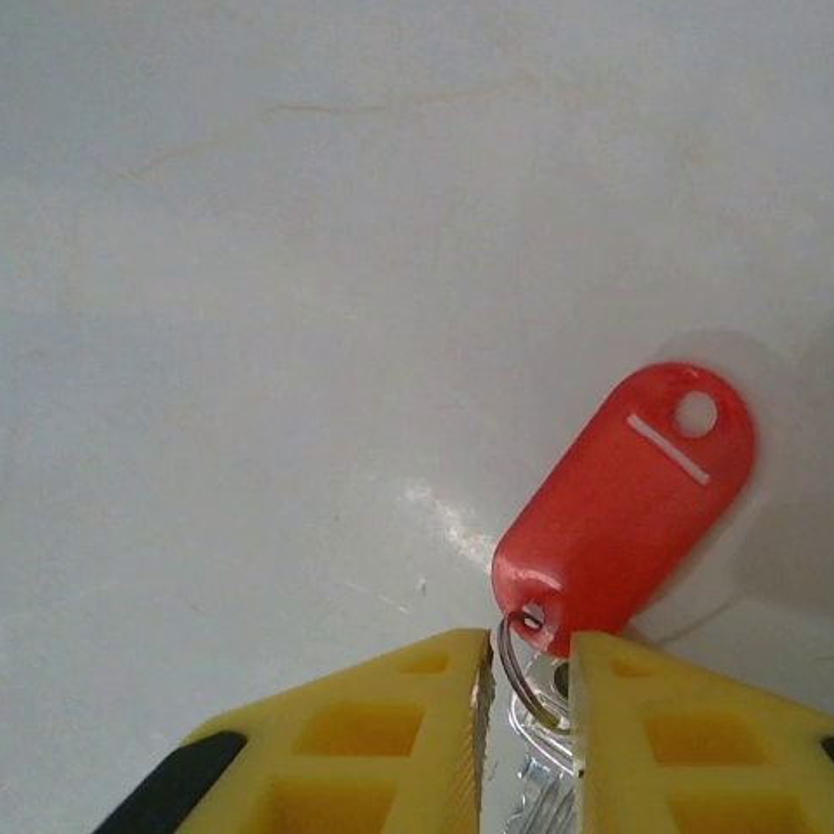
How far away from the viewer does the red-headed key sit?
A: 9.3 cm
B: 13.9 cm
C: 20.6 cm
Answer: A
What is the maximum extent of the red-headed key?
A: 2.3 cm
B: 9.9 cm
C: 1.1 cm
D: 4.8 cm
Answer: D
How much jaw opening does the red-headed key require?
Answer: 2.2 cm
